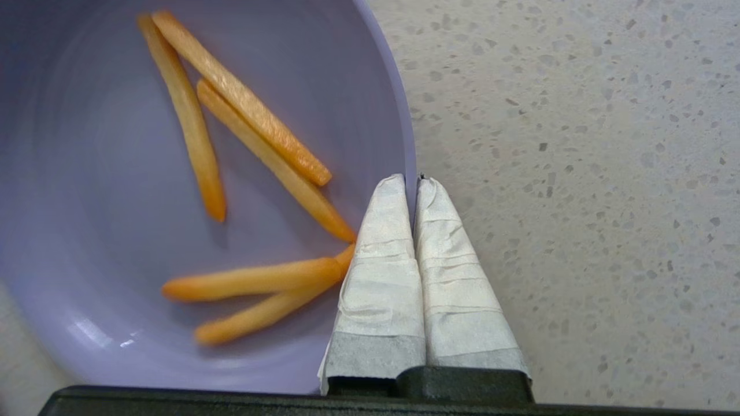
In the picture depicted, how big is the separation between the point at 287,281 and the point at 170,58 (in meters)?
0.12

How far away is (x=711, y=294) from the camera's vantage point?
0.479 ft

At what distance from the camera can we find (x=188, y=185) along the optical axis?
0.594ft

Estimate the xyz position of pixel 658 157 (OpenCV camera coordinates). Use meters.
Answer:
(0.114, -0.021, 0.146)

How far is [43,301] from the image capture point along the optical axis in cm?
17.5

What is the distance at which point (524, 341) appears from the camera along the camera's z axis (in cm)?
15.8

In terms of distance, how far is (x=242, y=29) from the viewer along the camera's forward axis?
16.3 centimetres

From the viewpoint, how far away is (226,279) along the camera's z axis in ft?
0.57

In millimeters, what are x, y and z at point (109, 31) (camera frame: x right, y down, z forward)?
(-122, -83, 171)

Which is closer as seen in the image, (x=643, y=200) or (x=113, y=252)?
(x=643, y=200)

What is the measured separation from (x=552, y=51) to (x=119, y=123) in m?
0.20

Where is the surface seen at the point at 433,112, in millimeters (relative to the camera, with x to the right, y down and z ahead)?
(26, -41, 158)

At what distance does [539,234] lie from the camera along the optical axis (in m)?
0.16

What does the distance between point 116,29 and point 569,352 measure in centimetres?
24.9

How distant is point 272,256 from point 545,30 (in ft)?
0.50

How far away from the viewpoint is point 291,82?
0.16 metres

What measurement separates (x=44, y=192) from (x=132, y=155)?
0.05m

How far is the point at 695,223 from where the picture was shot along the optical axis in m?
0.15
